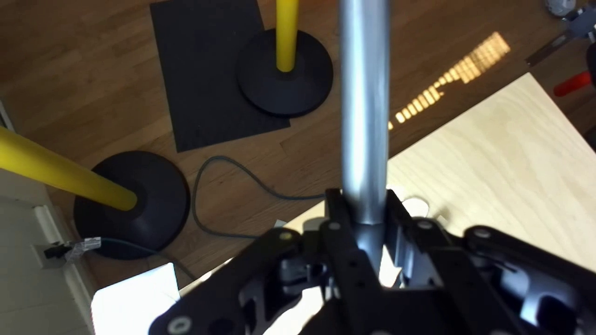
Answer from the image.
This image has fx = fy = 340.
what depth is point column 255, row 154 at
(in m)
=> Looks like 1.187m.
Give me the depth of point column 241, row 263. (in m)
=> Maybe 0.105m.
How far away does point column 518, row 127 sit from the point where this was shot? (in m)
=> Somewhere near 0.425m.
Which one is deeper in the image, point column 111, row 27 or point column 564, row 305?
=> point column 111, row 27
